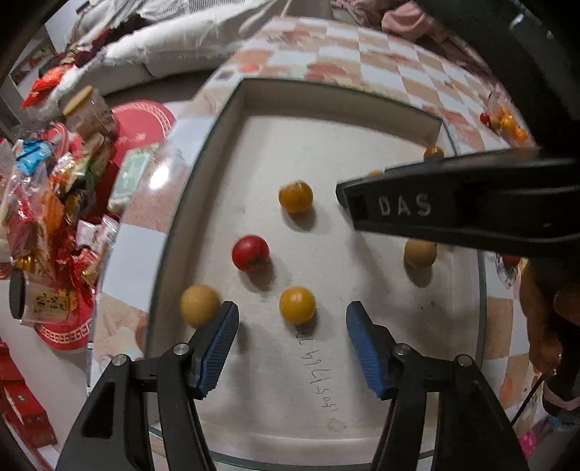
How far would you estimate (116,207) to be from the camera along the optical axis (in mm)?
305

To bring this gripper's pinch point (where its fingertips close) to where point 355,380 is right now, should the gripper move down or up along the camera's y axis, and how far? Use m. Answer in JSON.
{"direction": "down", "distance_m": 0.051}

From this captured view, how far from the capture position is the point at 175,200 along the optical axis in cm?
16.1

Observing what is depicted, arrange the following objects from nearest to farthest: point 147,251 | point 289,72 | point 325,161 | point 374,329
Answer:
point 374,329
point 147,251
point 325,161
point 289,72

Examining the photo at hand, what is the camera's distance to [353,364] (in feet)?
0.41

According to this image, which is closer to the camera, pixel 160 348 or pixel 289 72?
pixel 160 348

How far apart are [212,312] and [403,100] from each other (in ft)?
1.01

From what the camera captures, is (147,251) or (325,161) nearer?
(147,251)

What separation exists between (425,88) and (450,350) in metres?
0.35

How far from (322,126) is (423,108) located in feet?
0.54

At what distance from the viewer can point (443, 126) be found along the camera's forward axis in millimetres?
163

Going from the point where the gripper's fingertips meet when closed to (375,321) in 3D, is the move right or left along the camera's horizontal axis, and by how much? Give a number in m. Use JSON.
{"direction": "right", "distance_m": 0.054}

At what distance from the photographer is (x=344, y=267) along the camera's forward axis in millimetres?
144

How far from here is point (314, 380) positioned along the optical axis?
0.12 meters

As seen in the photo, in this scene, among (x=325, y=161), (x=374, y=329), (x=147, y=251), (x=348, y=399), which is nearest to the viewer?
(x=374, y=329)

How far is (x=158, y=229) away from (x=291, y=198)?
0.11m

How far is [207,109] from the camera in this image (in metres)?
0.20

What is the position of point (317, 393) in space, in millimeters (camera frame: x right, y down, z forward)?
(16, 92, 118)

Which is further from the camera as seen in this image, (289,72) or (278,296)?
(289,72)

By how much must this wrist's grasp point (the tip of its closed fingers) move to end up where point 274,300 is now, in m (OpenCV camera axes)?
(-0.010, -0.002, 0.005)

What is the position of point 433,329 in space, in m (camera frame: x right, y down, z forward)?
(0.103, 0.060, 0.133)

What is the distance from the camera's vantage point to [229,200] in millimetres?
158

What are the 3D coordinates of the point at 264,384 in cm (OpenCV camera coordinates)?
(-1.7, 8.5, 11.9)

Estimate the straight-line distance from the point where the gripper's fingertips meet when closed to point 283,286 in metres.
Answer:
0.01

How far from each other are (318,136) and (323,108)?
4.1cm

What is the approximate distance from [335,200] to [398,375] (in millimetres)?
124

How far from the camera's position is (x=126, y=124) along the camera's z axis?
44.9 cm
